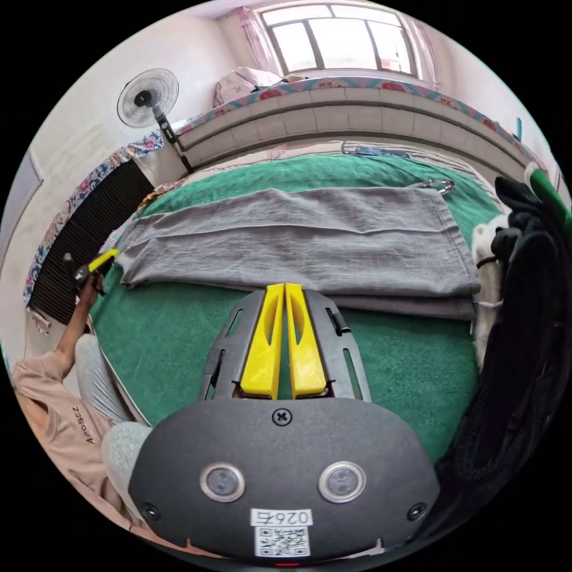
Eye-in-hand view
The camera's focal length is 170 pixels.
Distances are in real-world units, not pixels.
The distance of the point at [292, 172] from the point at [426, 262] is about 43.2 centimeters.
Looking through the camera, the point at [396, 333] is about 19.3 centimeters away.
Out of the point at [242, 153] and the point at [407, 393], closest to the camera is the point at [407, 393].
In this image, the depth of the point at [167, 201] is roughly 67.9 centimeters.
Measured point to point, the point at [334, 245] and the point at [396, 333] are 16.7 centimeters apart.
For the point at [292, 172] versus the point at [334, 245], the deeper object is the point at [292, 172].
